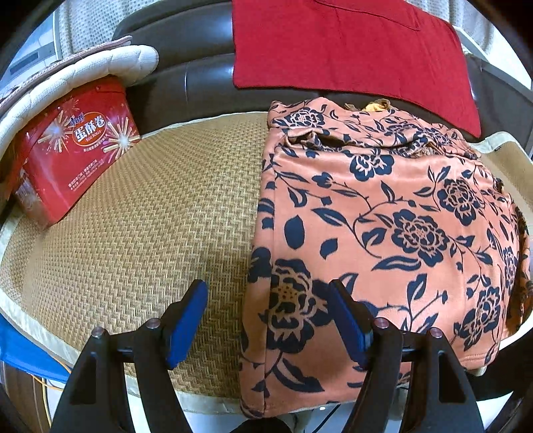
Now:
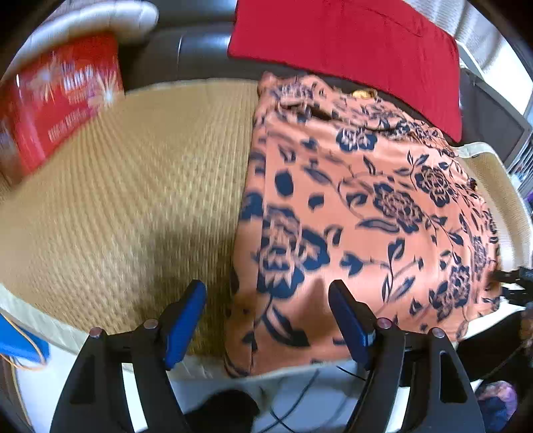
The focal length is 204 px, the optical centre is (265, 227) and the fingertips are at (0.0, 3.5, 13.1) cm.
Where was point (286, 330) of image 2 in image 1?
[297, 378]
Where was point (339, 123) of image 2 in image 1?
[353, 148]
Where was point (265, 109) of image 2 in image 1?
[273, 146]
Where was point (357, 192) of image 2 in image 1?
[375, 228]
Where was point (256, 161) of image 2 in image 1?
[264, 212]
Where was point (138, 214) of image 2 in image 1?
[154, 272]
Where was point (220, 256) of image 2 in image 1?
[231, 315]
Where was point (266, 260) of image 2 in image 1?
[275, 318]
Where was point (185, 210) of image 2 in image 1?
[196, 270]
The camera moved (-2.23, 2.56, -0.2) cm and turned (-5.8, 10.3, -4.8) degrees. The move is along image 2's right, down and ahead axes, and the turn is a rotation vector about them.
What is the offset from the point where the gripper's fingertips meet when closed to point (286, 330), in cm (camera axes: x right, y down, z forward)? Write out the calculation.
In image 1: (297, 378)
Lens distortion: noticeable, but triangulation still works here
With the camera's turn undone = (297, 378) rotated by (5.8, -10.3, 4.8) degrees = (248, 348)
Disparity in x = 248 - 286 = -38 px
Pixels from centre = 248 - 265 = -17 px
Depth = (focal length * move right - pixels from centre * move ahead) / disparity = (204 * (-2.23) - (-17) * (-0.2)) / (-38) = (-454.92 - 3.4) / (-38) = -458.32 / (-38) = 12.1 cm
Right of the camera ~ 1.4 cm
Down from the camera ~ 6.8 cm
Offset = (right, down, depth) - fingertips = (1.4, 6.8, 12.1) - (0.0, 3.5, 13.1) = (1.4, 3.3, -1.0) cm
Between the fingers? no
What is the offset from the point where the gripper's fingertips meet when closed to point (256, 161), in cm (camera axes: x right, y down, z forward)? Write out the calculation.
In image 1: (264, 212)
Lens distortion: too large to triangulate
Depth ~ 17.5 cm
Right of the camera = (x - centre x) * depth / focal length = (256 - 265) * 17.5 / 204 = -0.8 cm
Down from the camera = (y - centre y) * depth / focal length = (161 - 227) * 17.5 / 204 = -5.7 cm
Offset = (right, down, depth) - fingertips = (-0.8, -5.7, 17.5) - (0.0, 3.5, 13.1) = (-0.8, -9.2, 4.4) cm
Between the fingers? no
